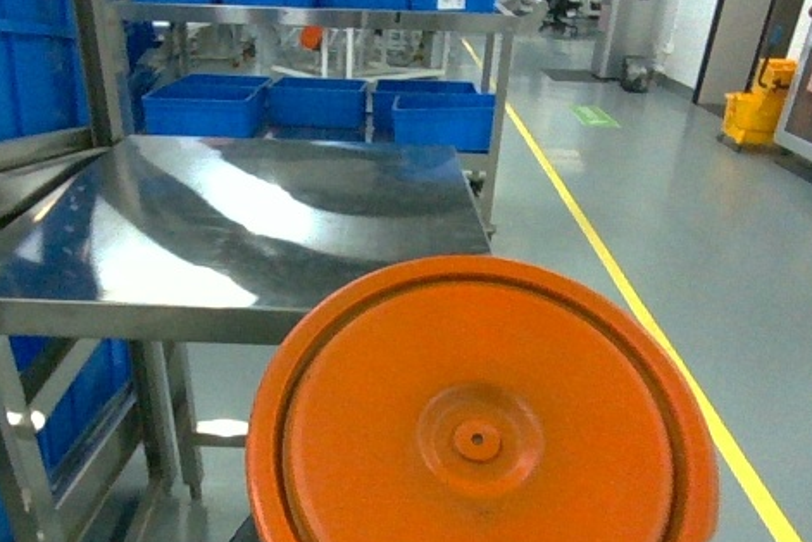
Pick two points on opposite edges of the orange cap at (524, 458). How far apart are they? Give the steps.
Physical span ~ 4.6 cm
Edge pixels: (249, 458), (712, 458)
Span in pixels = 712 - 249 = 463 px
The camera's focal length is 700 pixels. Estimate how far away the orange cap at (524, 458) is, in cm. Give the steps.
Depth = focal length * physical span / span in pixels = 700 * 4.6 / 463 = 7.0 cm
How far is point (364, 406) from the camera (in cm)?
6.7
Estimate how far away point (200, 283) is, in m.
0.67
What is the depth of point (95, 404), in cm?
132.9
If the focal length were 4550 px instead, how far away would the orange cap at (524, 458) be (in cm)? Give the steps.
Depth = focal length * physical span / span in pixels = 4550 * 4.6 / 463 = 45.2 cm
